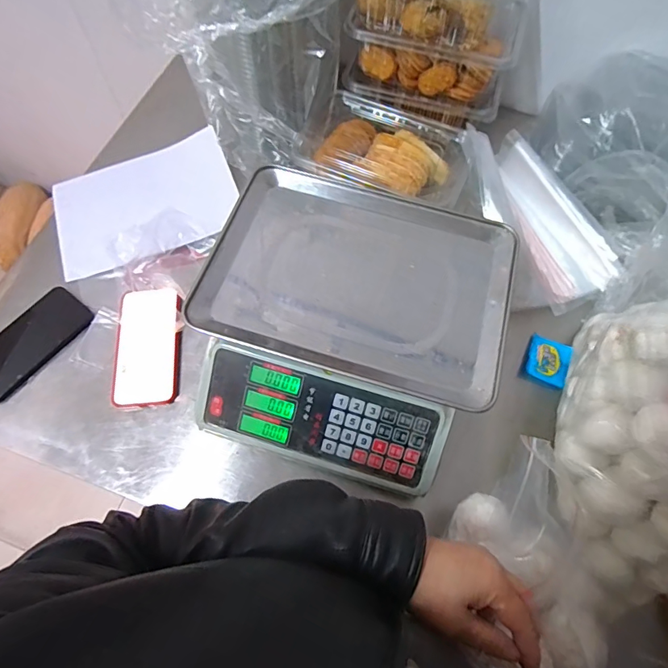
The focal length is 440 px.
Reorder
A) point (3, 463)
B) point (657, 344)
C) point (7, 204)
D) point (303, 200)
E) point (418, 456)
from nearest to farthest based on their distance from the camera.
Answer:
point (657, 344) < point (418, 456) < point (303, 200) < point (3, 463) < point (7, 204)

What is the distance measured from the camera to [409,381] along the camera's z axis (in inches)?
17.64

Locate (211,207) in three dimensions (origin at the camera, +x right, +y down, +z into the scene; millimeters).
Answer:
(-187, -193, 671)

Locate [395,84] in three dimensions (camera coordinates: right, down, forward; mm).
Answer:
(94, -380, 669)

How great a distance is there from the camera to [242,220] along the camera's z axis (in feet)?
1.677

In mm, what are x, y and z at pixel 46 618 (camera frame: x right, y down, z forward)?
(-110, 109, 168)

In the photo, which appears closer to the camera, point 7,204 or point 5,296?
point 5,296

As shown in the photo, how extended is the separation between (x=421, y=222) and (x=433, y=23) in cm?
27.6

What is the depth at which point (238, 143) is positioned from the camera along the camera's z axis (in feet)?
2.192

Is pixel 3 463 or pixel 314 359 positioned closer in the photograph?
pixel 314 359

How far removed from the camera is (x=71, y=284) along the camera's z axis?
0.609 meters

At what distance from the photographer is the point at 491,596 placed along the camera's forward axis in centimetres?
28.7

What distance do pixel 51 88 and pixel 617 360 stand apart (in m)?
1.688

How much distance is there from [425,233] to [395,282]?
0.077 meters

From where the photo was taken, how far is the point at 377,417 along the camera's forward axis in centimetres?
46.9

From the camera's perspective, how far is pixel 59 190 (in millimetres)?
692

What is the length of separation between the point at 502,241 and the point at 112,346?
0.503 metres

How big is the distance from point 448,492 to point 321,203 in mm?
394

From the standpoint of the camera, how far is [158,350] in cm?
56.2

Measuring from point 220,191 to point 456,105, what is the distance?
0.384 meters

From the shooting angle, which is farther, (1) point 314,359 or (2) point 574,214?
(2) point 574,214

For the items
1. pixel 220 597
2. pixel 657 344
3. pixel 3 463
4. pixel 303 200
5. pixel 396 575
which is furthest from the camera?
pixel 3 463

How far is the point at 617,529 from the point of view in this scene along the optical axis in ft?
1.441
